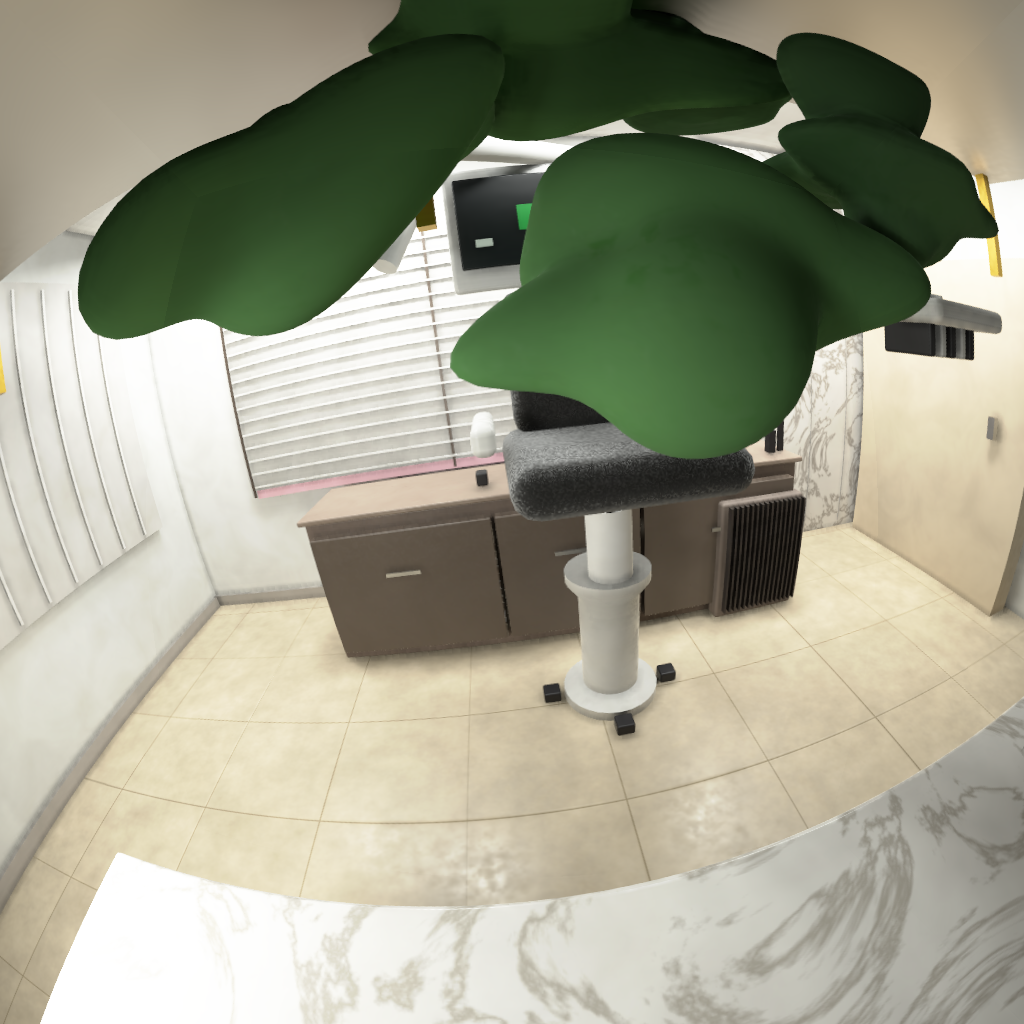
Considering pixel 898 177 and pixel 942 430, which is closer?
pixel 898 177

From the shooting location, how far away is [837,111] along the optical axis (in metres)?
0.422

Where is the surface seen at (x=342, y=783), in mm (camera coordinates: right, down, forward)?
(-720, 1153, 1657)

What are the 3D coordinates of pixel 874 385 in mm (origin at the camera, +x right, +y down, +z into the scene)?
(2717, -948, 2662)

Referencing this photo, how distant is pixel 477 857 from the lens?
4.291 feet

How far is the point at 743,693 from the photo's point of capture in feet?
6.121

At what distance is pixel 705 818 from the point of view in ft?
4.305

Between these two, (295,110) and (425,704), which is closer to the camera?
(295,110)

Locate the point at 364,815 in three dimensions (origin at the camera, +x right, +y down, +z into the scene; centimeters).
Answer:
(-58.0, 119.3, 149.8)

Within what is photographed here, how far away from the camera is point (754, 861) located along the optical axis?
478 mm

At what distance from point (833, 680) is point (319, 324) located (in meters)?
3.549

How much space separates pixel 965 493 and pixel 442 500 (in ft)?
10.467

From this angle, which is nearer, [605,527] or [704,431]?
[704,431]

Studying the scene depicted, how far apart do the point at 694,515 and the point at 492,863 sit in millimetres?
1853

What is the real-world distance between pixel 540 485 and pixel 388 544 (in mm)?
1218

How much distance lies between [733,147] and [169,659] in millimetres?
5278

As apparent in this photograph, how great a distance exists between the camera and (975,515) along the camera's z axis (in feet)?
6.077

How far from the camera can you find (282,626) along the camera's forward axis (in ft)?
9.631

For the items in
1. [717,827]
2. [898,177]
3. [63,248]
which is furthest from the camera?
[63,248]

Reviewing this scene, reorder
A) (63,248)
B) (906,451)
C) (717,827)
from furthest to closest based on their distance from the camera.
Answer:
(906,451) > (63,248) > (717,827)

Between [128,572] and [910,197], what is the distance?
3.783 metres

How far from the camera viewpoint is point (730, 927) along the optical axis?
39.1 cm

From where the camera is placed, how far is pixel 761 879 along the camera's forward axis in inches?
17.57
